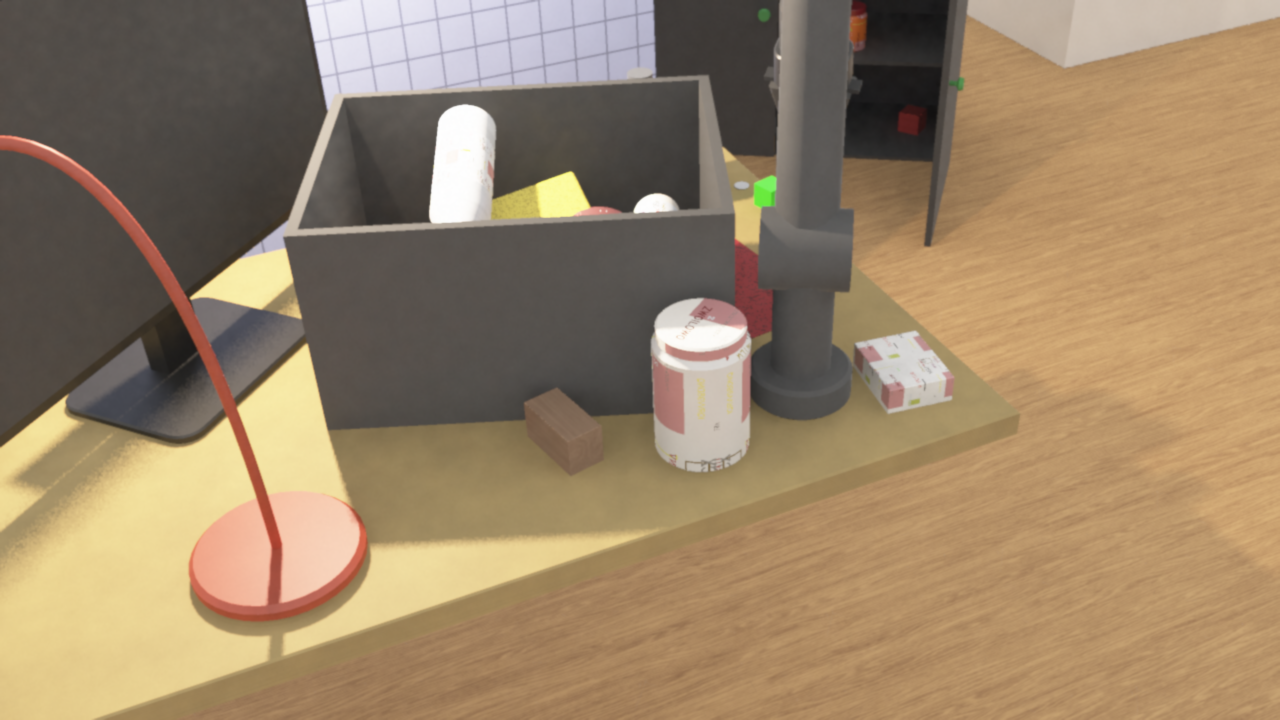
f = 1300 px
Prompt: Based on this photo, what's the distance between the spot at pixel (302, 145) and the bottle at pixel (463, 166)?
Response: Roughly 0.26 m.

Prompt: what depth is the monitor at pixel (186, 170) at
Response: Roughly 1.29 m.

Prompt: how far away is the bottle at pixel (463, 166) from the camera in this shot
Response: Roughly 1.29 m.

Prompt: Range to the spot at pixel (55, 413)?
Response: Roughly 1.32 m.

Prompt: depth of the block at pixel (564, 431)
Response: Roughly 1.19 m.

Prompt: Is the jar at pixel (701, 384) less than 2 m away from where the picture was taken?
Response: Yes.

